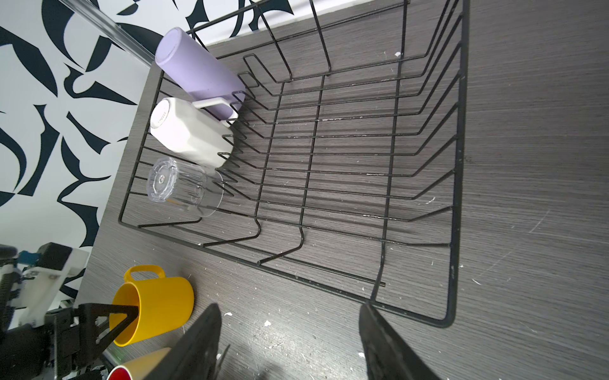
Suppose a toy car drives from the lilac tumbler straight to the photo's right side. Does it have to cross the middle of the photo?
yes

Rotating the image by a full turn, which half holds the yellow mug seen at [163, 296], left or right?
left

